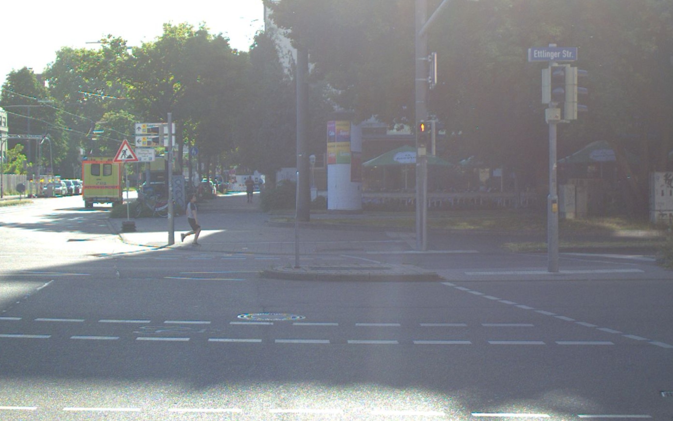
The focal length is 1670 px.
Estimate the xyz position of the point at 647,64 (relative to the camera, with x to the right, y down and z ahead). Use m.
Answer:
(8.25, -3.87, 44.58)

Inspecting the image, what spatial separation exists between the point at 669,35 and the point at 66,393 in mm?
33209

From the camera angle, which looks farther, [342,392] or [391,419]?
[342,392]

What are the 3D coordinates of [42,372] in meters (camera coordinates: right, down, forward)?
(-2.42, 1.32, 13.64)

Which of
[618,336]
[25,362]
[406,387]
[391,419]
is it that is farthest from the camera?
[618,336]

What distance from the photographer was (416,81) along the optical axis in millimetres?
45257

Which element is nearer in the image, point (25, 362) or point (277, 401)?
point (277, 401)

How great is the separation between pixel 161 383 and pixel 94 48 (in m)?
67.5

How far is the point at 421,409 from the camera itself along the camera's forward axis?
11.9 m

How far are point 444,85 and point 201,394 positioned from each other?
98.8ft

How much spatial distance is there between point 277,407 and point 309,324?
21.1 ft

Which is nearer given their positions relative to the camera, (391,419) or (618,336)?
(391,419)

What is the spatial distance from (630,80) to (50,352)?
30872 millimetres

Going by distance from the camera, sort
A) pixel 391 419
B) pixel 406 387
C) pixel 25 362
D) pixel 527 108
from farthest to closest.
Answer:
pixel 527 108, pixel 25 362, pixel 406 387, pixel 391 419

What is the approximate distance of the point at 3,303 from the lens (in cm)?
1983

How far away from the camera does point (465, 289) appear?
23.0m

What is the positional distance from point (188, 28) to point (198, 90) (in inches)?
159

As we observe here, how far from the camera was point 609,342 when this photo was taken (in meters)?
16.7

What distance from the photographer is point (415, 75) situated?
45.5 metres

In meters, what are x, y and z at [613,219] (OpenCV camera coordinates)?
(8.00, 0.26, 48.49)

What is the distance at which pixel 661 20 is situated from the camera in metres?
43.4

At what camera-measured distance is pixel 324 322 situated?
18591 mm

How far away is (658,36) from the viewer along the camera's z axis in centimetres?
4324
